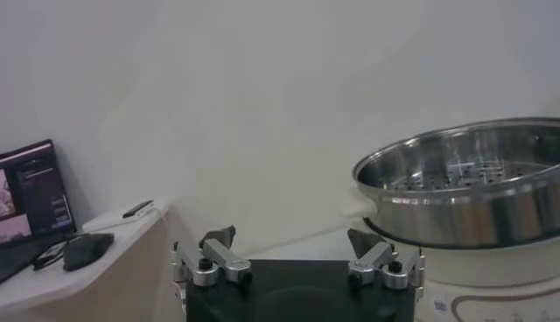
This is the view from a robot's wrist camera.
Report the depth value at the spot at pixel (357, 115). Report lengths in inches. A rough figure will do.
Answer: 27 in
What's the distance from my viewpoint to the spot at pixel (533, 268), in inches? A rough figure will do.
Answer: 12 in
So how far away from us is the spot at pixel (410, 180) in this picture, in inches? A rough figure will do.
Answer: 21 in
